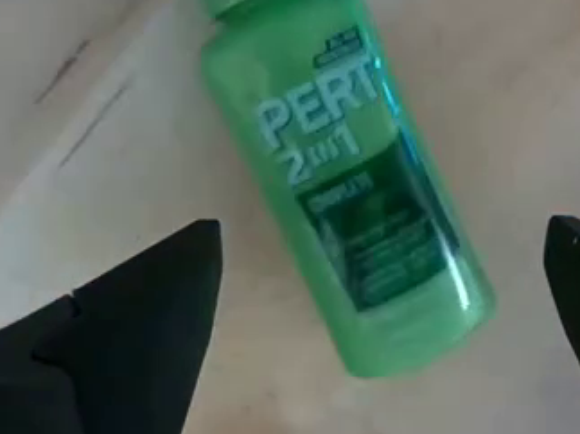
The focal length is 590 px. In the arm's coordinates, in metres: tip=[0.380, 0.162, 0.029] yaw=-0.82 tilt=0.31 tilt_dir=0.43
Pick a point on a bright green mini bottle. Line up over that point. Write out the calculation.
Bright green mini bottle: pixel (334, 219)
Going straight down, the gripper lands at: (389, 241)
Offset right in the image ≈ -0.012 m
Offset up in the image ≈ 0.005 m
Image right, in the arm's axes = (cos(yaw), sin(yaw)) = (cos(-0.82), sin(-0.82)) = (0.682, -0.731)
Image up, in the arm's axes = (-sin(yaw), cos(yaw)) = (0.731, 0.682)
Move = offset right × image right + offset up × image up = -0.012 × (0.682, -0.731) + 0.005 × (0.731, 0.682) = (-0.005, 0.012) m
Target = tip + move = (0.380, 0.162) + (-0.005, 0.012) = (0.375, 0.174) m
Distance to move = √((-0.005)² + 0.012²) = 0.013 m
Lined up already (within 0.02 m)? 0.013 < 0.02, so yes
